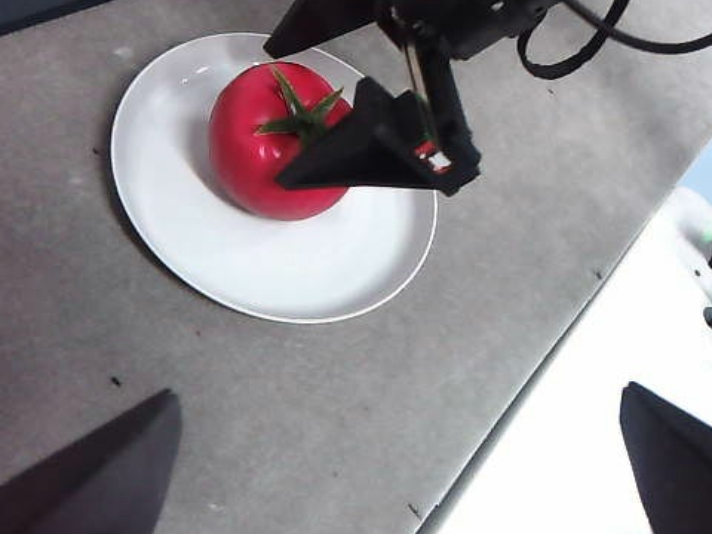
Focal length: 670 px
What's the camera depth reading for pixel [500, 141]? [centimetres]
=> It's about 48.9 cm away.
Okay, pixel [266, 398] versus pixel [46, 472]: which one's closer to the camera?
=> I'd say pixel [46, 472].
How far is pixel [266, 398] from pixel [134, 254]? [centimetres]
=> approx 9.8 cm
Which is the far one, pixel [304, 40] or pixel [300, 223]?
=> Pixel [300, 223] lies farther out.
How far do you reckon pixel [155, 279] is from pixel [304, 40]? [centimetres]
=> Around 14.2 cm, point to point.
